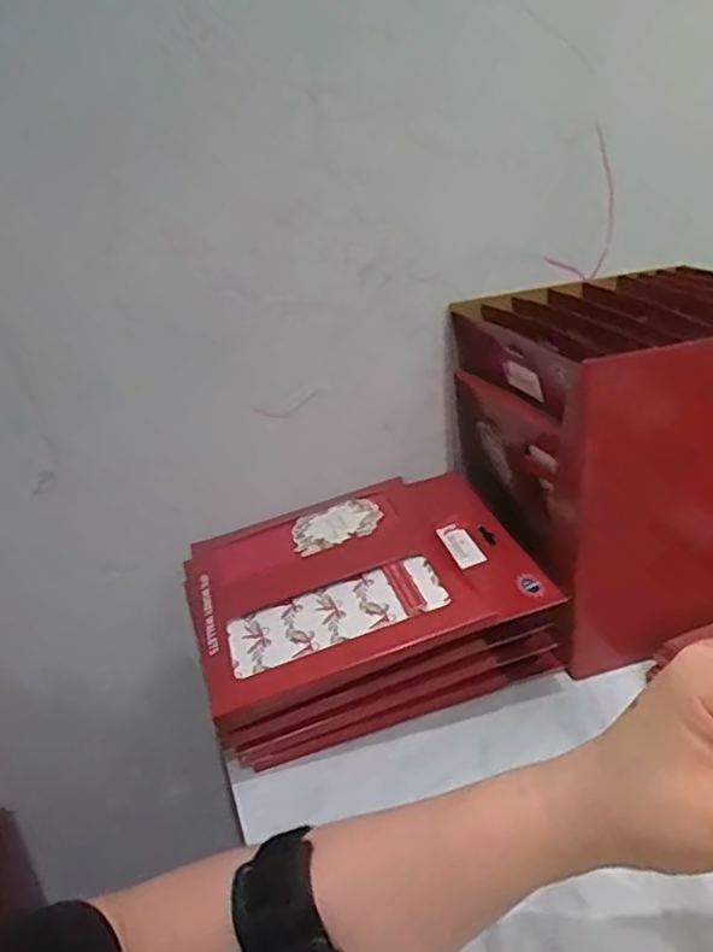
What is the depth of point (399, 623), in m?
0.510
